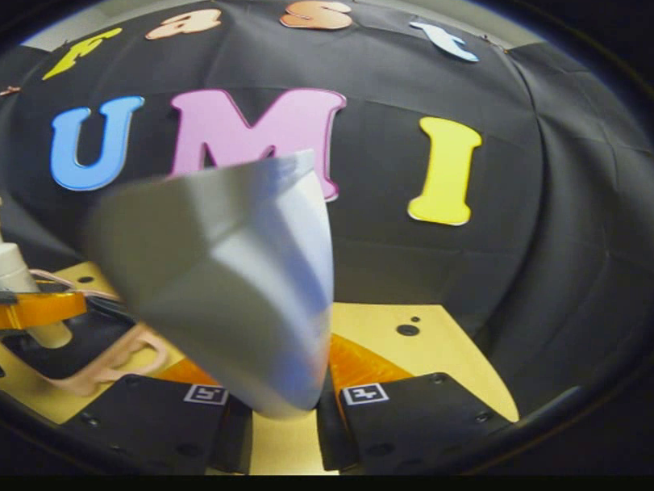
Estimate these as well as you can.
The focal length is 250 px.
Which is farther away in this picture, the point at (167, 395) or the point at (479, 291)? the point at (479, 291)
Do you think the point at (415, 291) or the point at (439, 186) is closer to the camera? the point at (439, 186)
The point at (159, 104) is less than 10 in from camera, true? no
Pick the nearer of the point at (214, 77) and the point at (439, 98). the point at (214, 77)
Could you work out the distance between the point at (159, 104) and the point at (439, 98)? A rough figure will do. approx. 26 in
